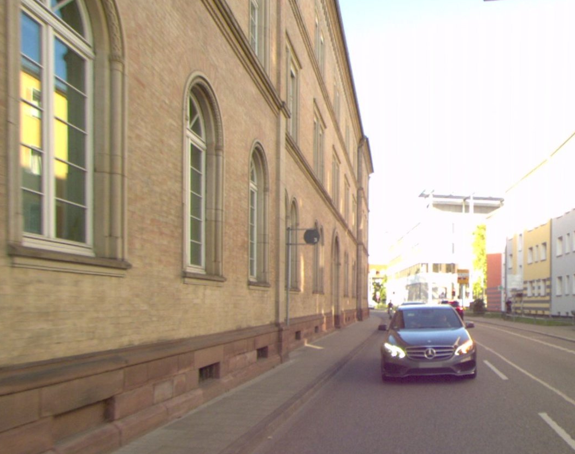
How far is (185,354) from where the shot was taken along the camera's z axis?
271 inches

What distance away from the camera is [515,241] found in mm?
42543

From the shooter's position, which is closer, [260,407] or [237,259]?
[260,407]

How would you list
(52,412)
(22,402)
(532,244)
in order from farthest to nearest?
(532,244), (52,412), (22,402)

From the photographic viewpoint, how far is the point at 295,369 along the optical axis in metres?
11.5

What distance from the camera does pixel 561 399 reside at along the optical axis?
6.85m

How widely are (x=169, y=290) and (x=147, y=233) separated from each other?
857 mm

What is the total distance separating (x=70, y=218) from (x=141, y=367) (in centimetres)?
165

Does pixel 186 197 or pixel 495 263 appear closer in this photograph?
pixel 186 197

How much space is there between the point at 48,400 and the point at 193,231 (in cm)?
429

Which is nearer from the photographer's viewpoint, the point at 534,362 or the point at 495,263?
the point at 534,362

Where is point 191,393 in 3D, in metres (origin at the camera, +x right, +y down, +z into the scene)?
(-1.21, 2.22, 6.90)

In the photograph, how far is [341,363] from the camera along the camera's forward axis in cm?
1244

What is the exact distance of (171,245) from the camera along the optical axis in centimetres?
682

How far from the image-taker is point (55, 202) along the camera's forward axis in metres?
5.62

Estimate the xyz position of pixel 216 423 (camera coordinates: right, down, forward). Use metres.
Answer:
(-0.86, 2.52, 6.51)

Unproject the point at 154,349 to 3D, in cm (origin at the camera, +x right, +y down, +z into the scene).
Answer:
(-145, 145, 622)

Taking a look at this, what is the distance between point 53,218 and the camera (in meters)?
5.22

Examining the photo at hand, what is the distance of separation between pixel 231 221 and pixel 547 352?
10407 mm

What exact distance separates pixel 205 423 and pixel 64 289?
2728 millimetres

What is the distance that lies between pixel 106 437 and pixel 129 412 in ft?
1.31

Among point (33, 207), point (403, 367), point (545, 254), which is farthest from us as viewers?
point (545, 254)

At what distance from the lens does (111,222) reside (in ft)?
19.2
